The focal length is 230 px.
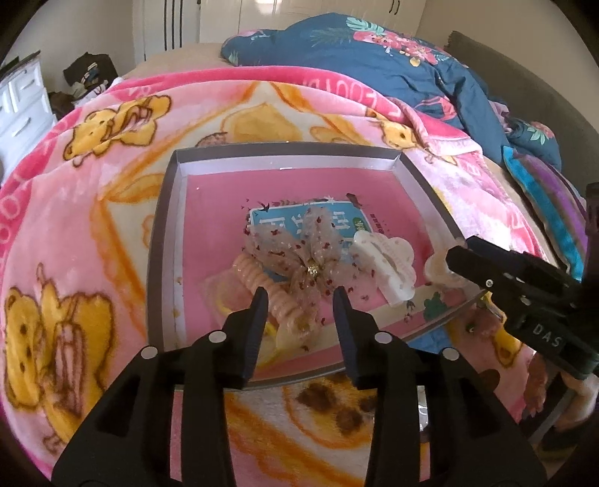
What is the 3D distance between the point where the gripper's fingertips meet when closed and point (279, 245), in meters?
0.054

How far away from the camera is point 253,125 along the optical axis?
1.068 ft

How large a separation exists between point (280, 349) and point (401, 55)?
1.983 ft

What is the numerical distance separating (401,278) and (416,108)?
546mm

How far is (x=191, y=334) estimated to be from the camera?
0.150 meters

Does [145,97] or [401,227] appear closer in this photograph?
[401,227]

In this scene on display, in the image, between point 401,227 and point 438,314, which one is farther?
point 401,227

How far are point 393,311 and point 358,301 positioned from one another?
4.4 cm

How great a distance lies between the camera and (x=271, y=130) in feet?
1.065

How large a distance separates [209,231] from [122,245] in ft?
0.302

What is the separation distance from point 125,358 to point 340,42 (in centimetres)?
64.8

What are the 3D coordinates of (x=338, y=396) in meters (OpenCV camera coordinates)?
(0.029, 0.116, 0.140)

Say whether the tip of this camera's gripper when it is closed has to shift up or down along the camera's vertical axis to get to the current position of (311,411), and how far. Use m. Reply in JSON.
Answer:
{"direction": "down", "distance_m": 0.089}

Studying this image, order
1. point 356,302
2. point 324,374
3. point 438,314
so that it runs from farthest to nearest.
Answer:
point 438,314
point 356,302
point 324,374

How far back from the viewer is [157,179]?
229mm

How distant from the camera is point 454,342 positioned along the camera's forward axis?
0.177m

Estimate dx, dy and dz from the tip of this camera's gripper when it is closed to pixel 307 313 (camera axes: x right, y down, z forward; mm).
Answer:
(6, 17, 25)

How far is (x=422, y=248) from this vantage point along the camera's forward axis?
0.238m

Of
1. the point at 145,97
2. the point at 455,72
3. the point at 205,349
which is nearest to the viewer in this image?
the point at 205,349

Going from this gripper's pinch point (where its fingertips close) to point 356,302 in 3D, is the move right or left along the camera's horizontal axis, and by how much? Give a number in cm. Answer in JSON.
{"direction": "right", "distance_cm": 4.5}

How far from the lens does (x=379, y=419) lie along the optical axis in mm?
45

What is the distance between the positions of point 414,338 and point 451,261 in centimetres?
6.2

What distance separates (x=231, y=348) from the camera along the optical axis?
0.074m

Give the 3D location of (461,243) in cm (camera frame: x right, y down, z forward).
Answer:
(14.1, 0.4, 16.5)

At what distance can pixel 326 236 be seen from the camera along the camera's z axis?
185 mm

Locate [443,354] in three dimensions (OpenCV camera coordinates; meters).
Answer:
(0.052, 0.041, 0.063)
